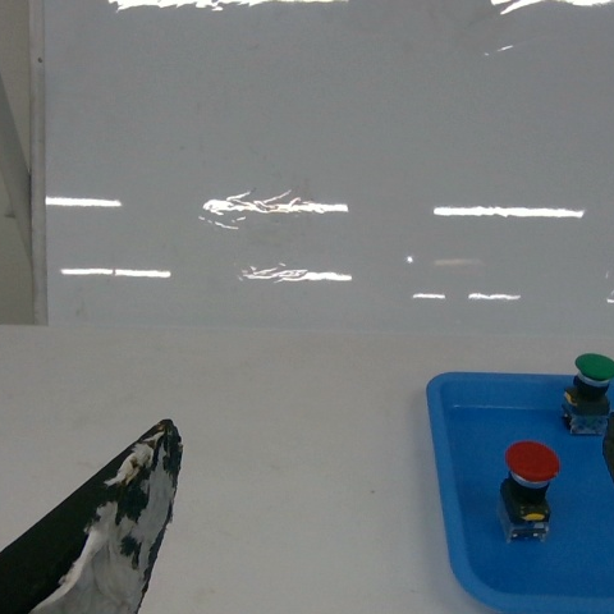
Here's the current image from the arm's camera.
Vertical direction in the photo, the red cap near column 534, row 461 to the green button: up.
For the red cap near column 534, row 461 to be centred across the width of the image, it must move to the left.
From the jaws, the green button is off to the right as seen in the photo.
